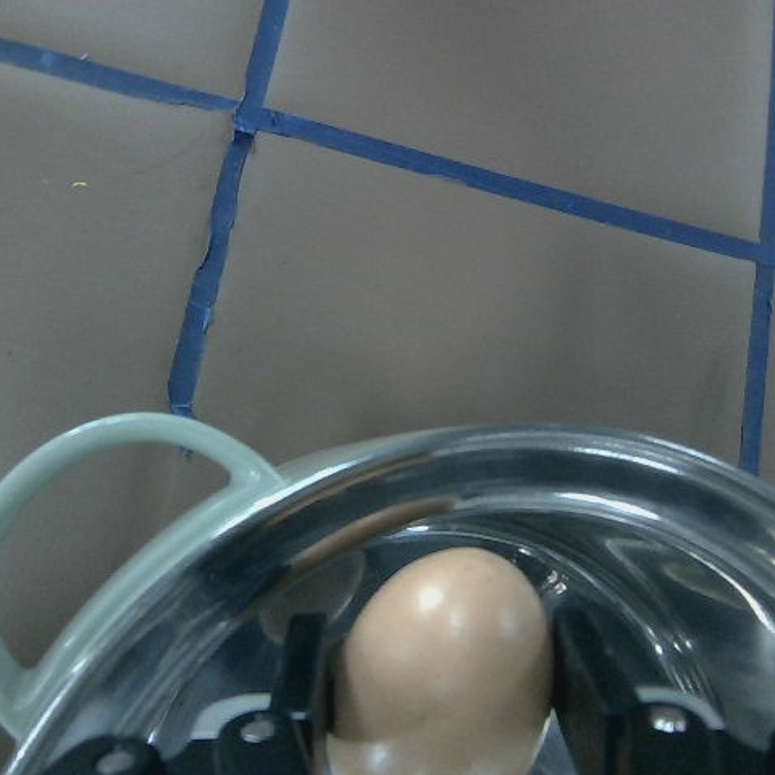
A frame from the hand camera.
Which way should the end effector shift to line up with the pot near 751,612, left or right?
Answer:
From what I can see, right.
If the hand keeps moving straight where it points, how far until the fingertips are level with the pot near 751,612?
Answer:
41 mm more.
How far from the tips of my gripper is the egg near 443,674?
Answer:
My estimate: 16 mm.
